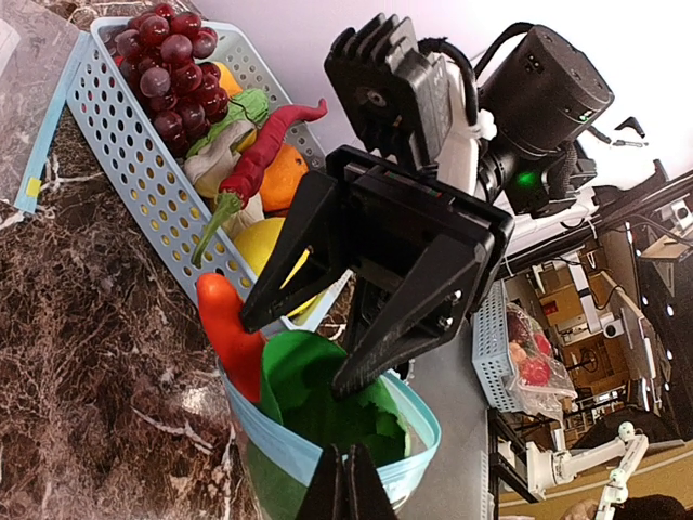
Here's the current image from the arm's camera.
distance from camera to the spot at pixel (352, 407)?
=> approximately 14.0 centimeters
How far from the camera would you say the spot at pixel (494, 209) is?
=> approximately 15.4 centimeters
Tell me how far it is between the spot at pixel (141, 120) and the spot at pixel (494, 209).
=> approximately 22.0 centimeters
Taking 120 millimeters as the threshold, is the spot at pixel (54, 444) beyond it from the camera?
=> yes
